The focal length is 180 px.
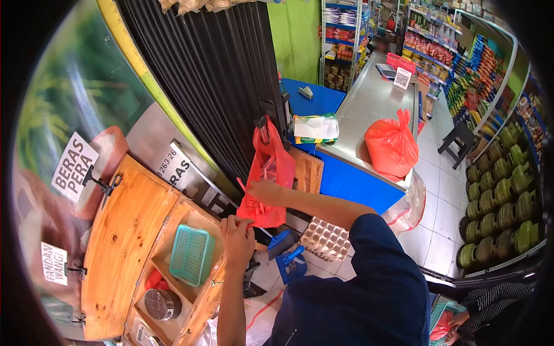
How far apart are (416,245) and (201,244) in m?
1.726

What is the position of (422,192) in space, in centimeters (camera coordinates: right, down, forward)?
(87.8, 8.5, 86.9)

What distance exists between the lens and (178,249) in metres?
0.847

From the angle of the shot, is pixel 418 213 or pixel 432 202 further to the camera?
pixel 432 202

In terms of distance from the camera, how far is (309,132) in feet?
2.378

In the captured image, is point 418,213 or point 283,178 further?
point 418,213

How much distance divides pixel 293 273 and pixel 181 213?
986 millimetres

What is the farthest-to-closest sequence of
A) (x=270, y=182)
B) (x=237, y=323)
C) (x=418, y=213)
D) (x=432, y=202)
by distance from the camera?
(x=432, y=202) → (x=418, y=213) → (x=270, y=182) → (x=237, y=323)

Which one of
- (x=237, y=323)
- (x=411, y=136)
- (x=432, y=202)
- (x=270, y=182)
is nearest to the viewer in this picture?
(x=237, y=323)

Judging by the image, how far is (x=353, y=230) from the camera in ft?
1.220

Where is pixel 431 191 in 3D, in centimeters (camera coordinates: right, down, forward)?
(154.2, 12.7, 137.5)

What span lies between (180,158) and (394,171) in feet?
3.204

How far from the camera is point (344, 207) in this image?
407 mm

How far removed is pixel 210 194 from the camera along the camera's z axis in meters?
1.177

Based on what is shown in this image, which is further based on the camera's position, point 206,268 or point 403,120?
point 206,268

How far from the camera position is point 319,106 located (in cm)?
88.5

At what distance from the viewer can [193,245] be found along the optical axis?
35.31 inches

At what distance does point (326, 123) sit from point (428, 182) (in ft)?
5.270

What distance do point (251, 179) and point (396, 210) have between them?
2.586ft

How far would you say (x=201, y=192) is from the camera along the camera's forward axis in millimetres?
1047

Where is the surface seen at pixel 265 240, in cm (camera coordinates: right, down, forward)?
(-13.3, 45.3, 126.2)

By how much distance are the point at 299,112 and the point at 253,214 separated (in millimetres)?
538

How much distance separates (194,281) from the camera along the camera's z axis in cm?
74.6
